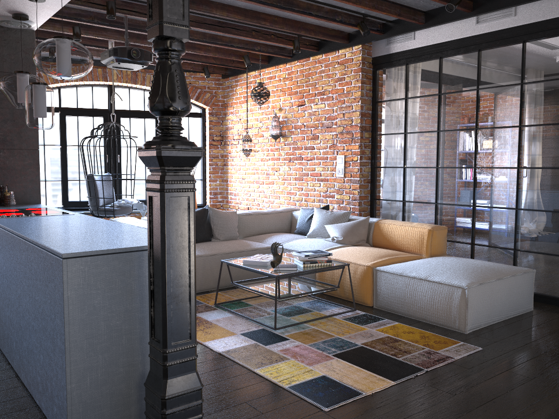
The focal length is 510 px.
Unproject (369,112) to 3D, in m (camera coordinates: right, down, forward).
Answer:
(1.04, -1.12, 5.95)

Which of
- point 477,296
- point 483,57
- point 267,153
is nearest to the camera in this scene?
point 477,296

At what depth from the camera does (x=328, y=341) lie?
3475 mm

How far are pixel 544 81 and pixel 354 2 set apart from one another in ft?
5.82

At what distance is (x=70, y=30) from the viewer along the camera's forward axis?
5.45m

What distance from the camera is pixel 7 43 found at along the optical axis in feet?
14.7

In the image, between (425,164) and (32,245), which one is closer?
(32,245)

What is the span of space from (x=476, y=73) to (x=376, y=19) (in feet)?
3.91

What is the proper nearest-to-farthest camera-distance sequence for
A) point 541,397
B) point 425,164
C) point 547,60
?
point 541,397, point 547,60, point 425,164

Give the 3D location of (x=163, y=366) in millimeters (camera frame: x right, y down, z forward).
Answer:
(-459, 618, 2018)

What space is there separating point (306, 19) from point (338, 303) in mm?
2943

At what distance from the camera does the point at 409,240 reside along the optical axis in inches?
194

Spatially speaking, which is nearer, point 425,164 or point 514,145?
point 514,145

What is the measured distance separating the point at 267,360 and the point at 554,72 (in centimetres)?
343

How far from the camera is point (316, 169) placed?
21.3 ft

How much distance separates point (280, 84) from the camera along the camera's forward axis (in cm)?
696

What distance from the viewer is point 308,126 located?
6560mm

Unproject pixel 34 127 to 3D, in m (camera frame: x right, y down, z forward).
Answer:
(-1.77, -0.59, 3.70)

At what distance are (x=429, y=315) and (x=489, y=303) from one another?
44 cm

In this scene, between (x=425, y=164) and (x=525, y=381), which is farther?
(x=425, y=164)

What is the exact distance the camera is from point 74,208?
768cm

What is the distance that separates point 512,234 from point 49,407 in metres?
4.05

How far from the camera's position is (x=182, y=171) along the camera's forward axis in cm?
201
